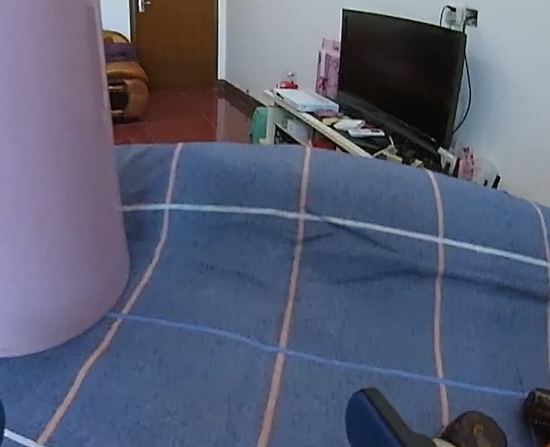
Question: I want the one farther from the camera, pixel (x=422, y=87) or pixel (x=257, y=193). Return JSON.
Answer: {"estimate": "pixel (x=422, y=87)"}

Question: Pixel (x=273, y=14) farther than pixel (x=181, y=358) by? [centimetres] Return JSON.
Answer: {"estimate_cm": 270.3}

Question: Estimate, in the real 3D scene, the distance from pixel (x=152, y=414) to pixel (x=192, y=230). [centimetres] Return JSON.
Answer: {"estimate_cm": 13.1}

Question: Depth order question: does pixel (x=192, y=230) come after pixel (x=152, y=414) going away from the camera? Return JSON.
Answer: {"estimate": true}

Question: Say the depth of pixel (x=444, y=209). [centimetres] Return JSON.
Answer: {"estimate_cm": 25.6}

Question: Judging from the image, how far is pixel (x=422, y=87) from pixel (x=257, y=193)? [centimetres] Return JSON.
Answer: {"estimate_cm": 146.0}

Question: How far would I have to move to get from pixel (x=181, y=358) to pixel (x=273, y=14) in a straight line? [centimetres] Return JSON.
Answer: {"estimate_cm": 317.6}

